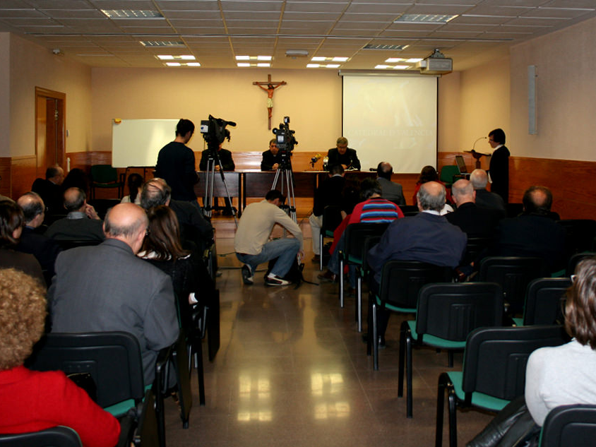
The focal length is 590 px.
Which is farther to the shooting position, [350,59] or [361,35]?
[350,59]

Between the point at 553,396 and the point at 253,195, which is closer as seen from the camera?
the point at 553,396

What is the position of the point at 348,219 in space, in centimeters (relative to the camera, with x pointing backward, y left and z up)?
(-554, -47, 4)

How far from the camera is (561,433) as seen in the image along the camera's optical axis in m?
1.57

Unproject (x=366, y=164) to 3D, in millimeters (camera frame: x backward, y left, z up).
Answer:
(-12894, -1479, 1274)

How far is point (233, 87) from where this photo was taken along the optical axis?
13.0 meters

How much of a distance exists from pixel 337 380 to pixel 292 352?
623mm

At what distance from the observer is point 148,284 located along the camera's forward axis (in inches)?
91.9

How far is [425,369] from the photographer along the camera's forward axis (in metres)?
3.98

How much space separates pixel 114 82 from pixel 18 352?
12398 millimetres

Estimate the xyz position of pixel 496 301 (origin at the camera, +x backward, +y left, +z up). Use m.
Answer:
(-3.03, -1.01, -0.40)

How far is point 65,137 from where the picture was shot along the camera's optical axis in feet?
36.6

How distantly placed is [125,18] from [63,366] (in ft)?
21.1

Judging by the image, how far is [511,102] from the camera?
33.6 ft

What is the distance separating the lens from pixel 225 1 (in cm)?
671

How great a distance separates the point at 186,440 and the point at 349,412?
916mm

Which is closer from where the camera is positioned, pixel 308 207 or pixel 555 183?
pixel 555 183

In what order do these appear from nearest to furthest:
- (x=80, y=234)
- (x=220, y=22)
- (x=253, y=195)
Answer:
1. (x=80, y=234)
2. (x=220, y=22)
3. (x=253, y=195)

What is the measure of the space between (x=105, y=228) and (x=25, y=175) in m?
7.92

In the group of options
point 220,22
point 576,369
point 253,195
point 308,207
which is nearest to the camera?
point 576,369

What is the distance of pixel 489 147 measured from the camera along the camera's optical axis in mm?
12272

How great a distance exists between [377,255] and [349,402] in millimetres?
1014

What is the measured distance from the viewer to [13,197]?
9.04m
